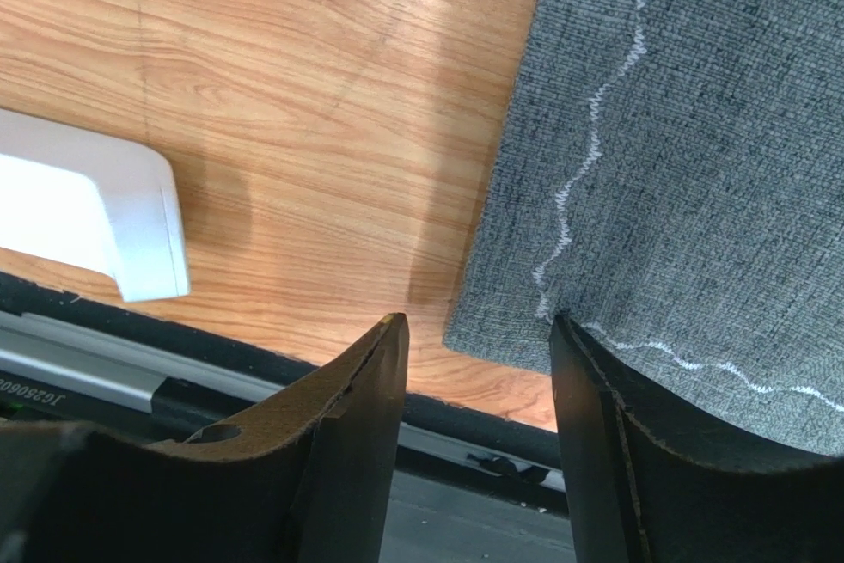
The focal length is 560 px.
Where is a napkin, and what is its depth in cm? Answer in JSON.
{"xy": [764, 165], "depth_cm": 12.0}
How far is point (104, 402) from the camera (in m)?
0.203
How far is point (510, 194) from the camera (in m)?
0.133
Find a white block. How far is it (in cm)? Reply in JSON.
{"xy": [53, 204], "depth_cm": 12.8}
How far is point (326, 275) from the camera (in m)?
0.156
